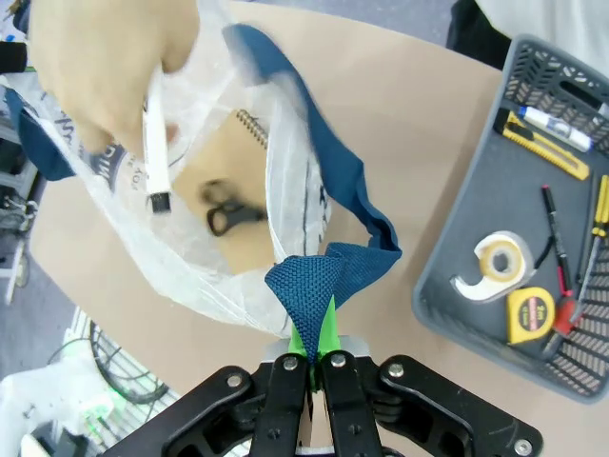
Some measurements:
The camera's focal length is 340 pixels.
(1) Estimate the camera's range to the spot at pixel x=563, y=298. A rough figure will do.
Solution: Close to 33 cm.
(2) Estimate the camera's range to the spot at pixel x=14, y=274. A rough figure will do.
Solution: Close to 191 cm.
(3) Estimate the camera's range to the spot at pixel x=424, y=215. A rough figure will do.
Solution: Close to 40 cm.
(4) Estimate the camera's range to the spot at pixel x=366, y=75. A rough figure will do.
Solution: Close to 44 cm.
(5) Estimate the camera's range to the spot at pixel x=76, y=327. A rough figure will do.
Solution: Close to 70 cm.
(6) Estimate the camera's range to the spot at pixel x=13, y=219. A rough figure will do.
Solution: Close to 189 cm.
